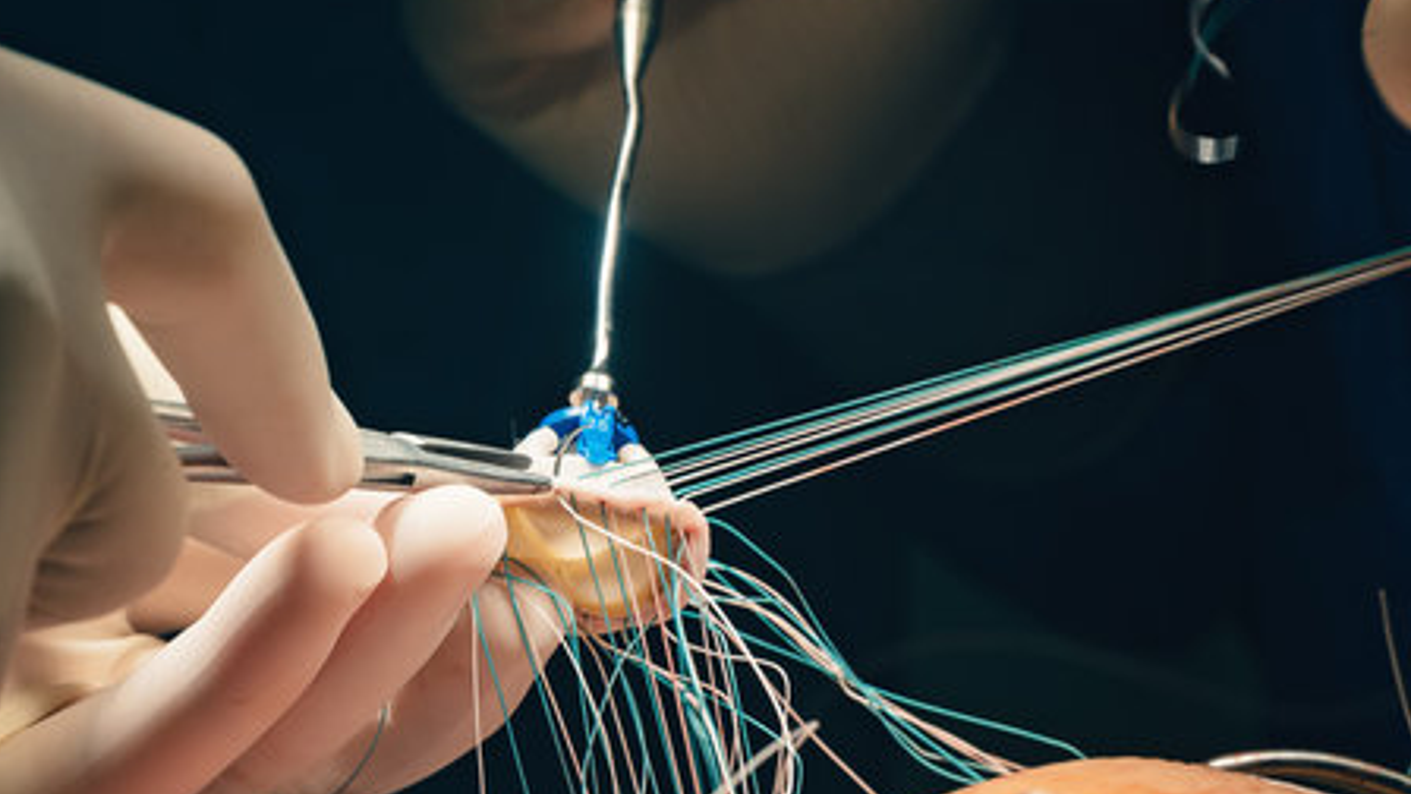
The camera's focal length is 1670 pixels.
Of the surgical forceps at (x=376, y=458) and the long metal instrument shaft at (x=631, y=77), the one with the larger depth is the long metal instrument shaft.
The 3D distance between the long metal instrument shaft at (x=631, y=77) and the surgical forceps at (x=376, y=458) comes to 0.116 m.
